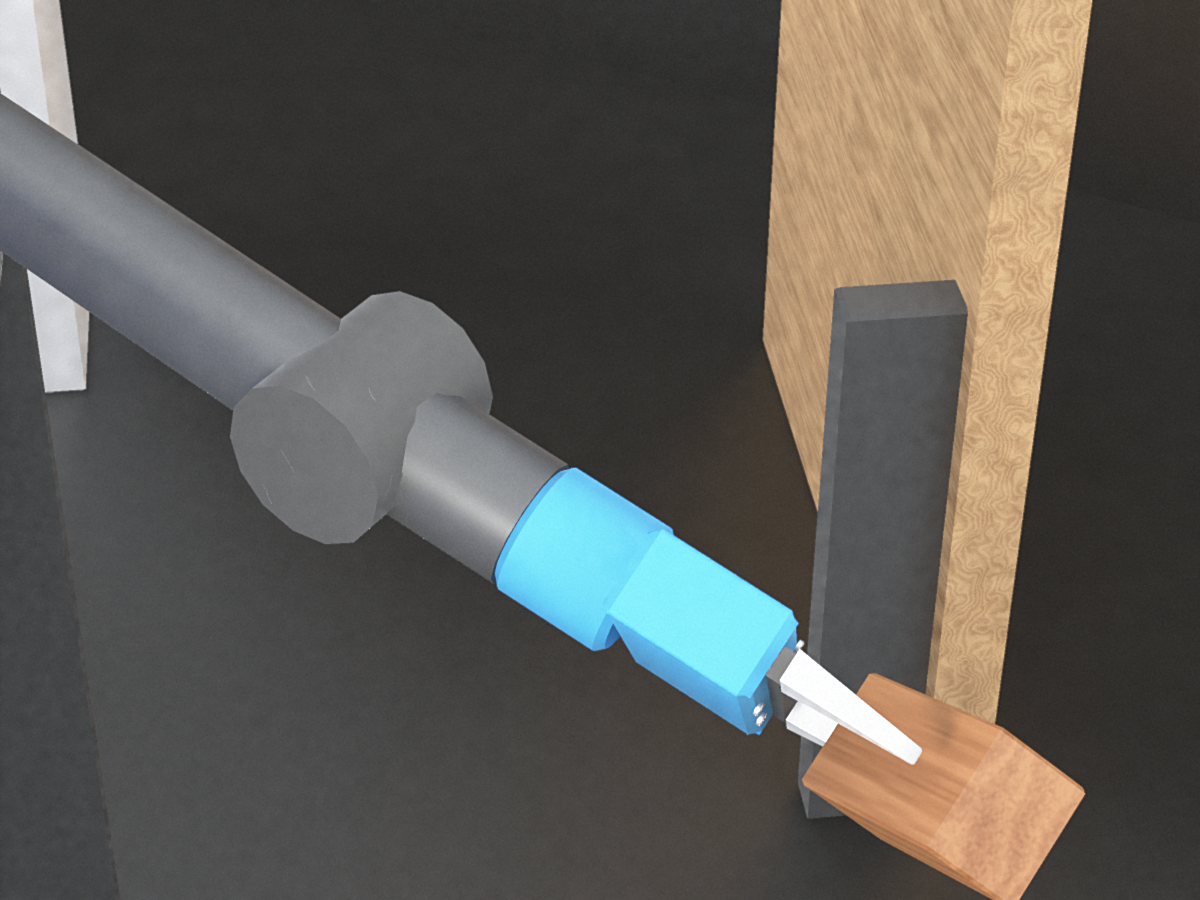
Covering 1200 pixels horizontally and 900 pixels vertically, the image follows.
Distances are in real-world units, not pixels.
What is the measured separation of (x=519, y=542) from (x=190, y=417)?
2.02 meters

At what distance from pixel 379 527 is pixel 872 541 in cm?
69.4

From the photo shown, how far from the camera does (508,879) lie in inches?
90.06

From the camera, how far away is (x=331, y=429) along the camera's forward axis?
854 mm

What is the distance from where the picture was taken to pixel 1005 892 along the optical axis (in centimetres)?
82.0

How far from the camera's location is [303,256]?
10.157 ft

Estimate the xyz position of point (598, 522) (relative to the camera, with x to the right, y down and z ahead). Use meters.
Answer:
(-0.001, 0.024, 0.858)

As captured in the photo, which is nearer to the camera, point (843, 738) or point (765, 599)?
point (765, 599)

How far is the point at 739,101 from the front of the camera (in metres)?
3.40

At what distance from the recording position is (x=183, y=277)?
2.935 ft

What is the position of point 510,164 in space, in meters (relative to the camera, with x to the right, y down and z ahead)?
(-0.113, -0.360, 3.271)

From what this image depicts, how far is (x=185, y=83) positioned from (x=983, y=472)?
1.66 metres

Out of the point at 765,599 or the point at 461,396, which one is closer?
the point at 765,599

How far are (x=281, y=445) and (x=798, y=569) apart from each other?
1.79 meters

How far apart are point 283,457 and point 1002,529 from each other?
1335 millimetres

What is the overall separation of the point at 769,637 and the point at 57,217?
0.30 meters

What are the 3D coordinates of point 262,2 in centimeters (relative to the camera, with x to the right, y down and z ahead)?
(-47.0, -62.3, 361.8)

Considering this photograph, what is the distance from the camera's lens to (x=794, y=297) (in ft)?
9.01

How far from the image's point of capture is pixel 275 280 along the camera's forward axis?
2.965 feet

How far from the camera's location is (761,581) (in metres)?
2.62

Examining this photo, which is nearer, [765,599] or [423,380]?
[765,599]
